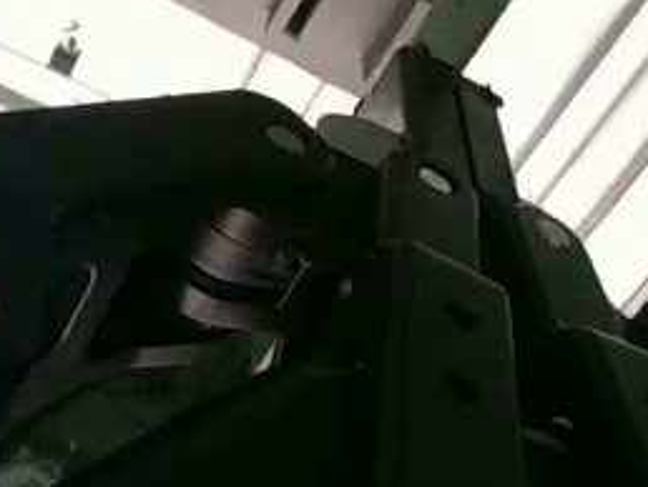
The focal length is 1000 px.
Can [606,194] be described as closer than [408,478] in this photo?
No

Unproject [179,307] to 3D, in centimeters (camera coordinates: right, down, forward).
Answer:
(-1.6, 0.7, 11.1)

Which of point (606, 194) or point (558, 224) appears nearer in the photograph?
point (558, 224)

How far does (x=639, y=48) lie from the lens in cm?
33.9

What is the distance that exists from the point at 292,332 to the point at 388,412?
1.43 inches

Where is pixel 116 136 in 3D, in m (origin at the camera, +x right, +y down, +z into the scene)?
(-0.021, -0.011, 0.102)

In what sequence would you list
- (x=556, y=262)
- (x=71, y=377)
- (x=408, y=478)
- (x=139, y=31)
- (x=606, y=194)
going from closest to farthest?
(x=408, y=478) < (x=71, y=377) < (x=556, y=262) < (x=139, y=31) < (x=606, y=194)

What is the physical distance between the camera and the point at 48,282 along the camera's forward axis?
0.082m

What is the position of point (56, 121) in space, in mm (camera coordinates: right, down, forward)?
(-26, -12, 100)

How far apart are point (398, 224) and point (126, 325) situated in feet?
0.104

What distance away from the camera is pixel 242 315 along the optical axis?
0.372 ft

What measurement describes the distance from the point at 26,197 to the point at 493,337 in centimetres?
4.4

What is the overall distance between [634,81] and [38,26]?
0.209 metres

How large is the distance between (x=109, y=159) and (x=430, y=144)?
5.6 cm

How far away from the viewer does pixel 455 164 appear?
139 millimetres

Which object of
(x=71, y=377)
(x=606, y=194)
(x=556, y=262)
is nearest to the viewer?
(x=71, y=377)

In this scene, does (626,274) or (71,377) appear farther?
(626,274)

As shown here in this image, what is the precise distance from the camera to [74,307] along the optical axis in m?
0.101

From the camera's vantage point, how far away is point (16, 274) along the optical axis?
0.081 metres

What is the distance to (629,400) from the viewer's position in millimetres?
94

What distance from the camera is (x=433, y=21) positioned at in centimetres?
17.5

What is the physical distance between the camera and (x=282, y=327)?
0.115m
